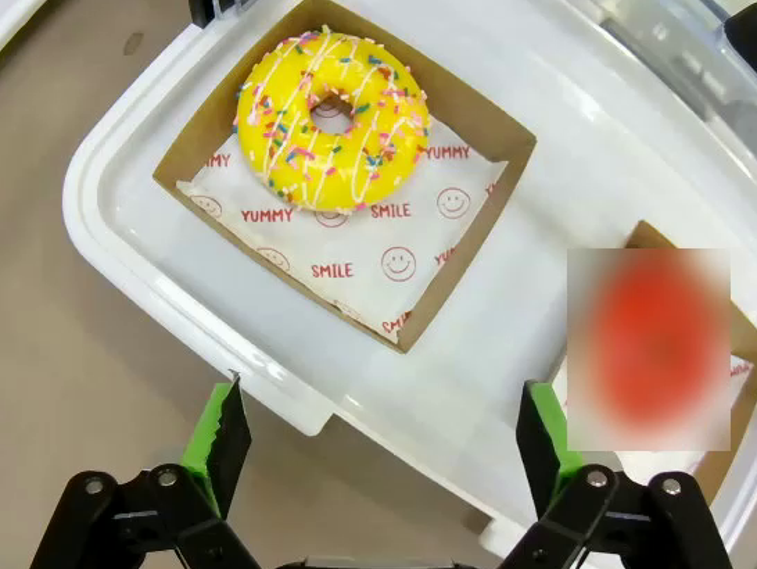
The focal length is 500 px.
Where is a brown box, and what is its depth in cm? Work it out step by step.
Position in the image: (462, 108)
Edges: (223, 79), (475, 250)
Apparent size = √((475 − 223)² + (250 − 79)²) = 305 px
True size ≈ 14.9 cm
Distance = focal length × true size ÷ apparent size = 500 × 14.9 ÷ 305 = 24.4 cm
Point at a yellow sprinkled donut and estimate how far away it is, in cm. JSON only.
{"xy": [323, 171], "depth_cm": 22.1}
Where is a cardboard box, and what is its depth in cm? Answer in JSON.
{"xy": [749, 344], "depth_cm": 25.4}
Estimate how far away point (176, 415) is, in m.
0.231
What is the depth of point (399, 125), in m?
0.228
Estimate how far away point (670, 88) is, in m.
0.283
